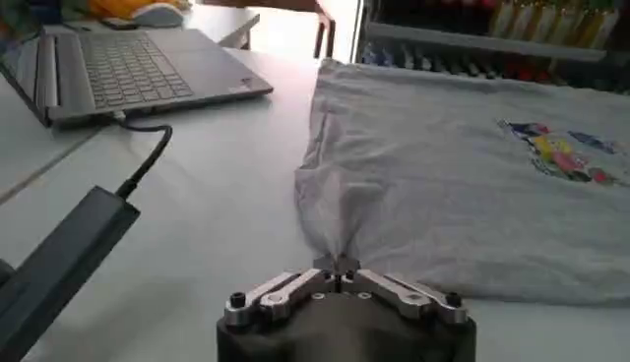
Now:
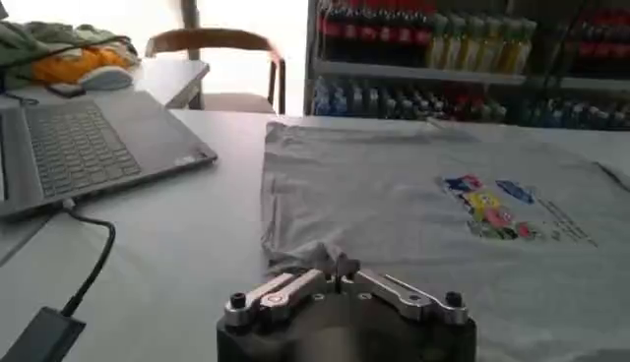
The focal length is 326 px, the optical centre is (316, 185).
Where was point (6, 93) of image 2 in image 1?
[63, 24]
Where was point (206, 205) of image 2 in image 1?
[259, 133]
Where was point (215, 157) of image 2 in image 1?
[269, 89]
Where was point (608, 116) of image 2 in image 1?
out of view
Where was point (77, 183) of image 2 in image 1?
[128, 99]
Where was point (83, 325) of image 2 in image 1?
[137, 213]
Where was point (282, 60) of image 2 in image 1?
[331, 21]
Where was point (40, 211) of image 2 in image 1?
[91, 122]
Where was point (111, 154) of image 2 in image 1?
[163, 78]
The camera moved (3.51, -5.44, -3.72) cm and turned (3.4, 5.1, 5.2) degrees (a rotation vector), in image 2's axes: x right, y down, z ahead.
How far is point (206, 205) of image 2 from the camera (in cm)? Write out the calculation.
Same point in image 1: (259, 133)
Lens distortion: small
Corrected for the turn = (259, 133) rotated by (-3.4, -5.1, -5.2) degrees = (225, 159)
Disparity in y = 159 − 205 = -46 px
Pixels from centre = 159 − 185 = -26 px
Depth = (focal length × move down − pixels from centre × move ahead) / disparity = (326 × (-5.44) − (-26) × (-3.72)) / (-46) = (-1773.44 − 96.72) / (-46) = -1870.16 / (-46) = 40.7 cm
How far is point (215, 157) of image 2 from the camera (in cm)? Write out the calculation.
Same point in image 1: (269, 89)
Lens distortion: small
Corrected for the turn = (269, 89) rotated by (-3.4, -5.1, -5.2) degrees = (232, 114)
Disparity in y = 114 − 157 = -43 px
Pixels from centre = 114 − 185 = -71 px
Depth = (focal length × move down − pixels from centre × move ahead) / disparity = (326 × (-5.44) − (-71) × (-3.72)) / (-43) = (-1773.44 − 264.12) / (-43) = -2037.56 / (-43) = 47.4 cm
